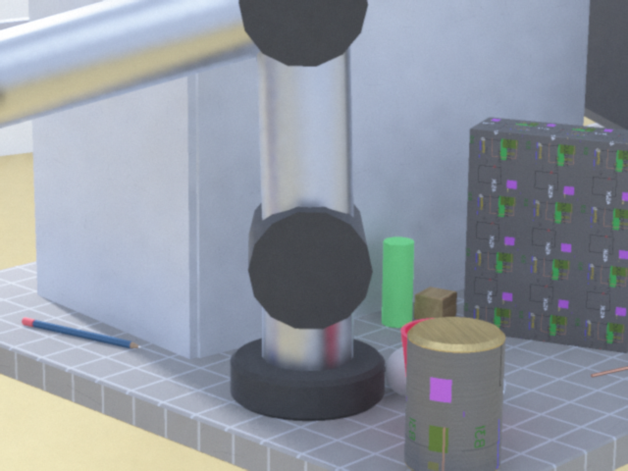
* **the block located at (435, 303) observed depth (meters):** 1.75
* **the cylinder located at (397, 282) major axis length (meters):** 0.09
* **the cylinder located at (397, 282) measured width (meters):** 0.03
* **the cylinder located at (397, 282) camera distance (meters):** 1.73
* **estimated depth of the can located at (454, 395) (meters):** 1.36
